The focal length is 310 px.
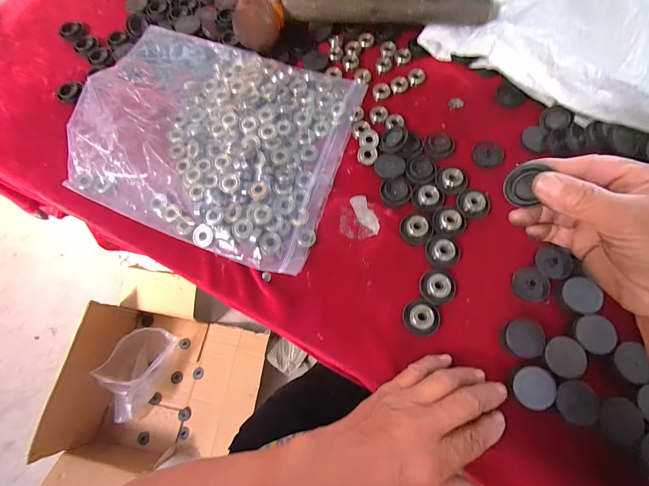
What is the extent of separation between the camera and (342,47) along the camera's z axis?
403mm

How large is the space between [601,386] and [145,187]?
46.4cm

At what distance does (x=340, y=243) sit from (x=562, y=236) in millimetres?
188

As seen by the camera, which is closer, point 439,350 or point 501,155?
point 439,350

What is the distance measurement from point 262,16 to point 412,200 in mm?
268

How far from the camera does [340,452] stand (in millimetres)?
233

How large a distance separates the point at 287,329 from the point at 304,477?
0.371ft

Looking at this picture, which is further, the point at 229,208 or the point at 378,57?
the point at 378,57

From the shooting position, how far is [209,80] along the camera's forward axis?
383 mm

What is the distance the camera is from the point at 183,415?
87.4cm

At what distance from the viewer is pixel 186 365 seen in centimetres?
92.5

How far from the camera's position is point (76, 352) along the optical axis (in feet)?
2.476

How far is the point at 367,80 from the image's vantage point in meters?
0.387

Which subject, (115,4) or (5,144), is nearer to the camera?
(5,144)

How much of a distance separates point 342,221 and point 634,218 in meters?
0.220

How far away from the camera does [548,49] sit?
0.322 metres

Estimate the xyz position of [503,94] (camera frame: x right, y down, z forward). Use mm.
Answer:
(216, -180, 376)

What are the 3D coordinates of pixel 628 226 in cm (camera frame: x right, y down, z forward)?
(18.0, -1.0, 18.4)

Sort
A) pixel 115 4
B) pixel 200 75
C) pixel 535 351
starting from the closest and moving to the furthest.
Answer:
pixel 535 351 → pixel 200 75 → pixel 115 4

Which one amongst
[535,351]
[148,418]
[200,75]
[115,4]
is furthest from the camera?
[148,418]

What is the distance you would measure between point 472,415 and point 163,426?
3.150 ft

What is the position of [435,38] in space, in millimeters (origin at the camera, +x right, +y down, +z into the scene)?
(137, -252, 383)

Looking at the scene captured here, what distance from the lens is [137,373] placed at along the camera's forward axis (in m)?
0.905
